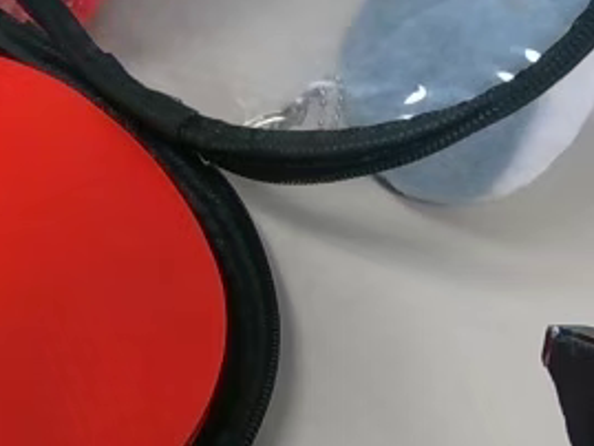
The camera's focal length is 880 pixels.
Q1. What distance is the case at column 241, row 341 from the camera at?
A1. about 21.2 centimeters

Q2. pixel column 387, row 230 further than 10 centimeters from cam
A2. yes

Q3. Please report the distance between the lens and pixel column 259, row 162.
A3. about 23.0 centimeters

Q4. For my depth test, please say which of pixel column 182, row 360 and pixel column 93, row 87 is the farther object.
A4. pixel column 93, row 87

Q5. Please determine how far apart the case at column 241, row 341 and pixel column 65, row 146 are.
A5. about 7.6 centimeters

Q6. i need the depth for pixel column 380, row 80
A6. about 23.0 centimeters

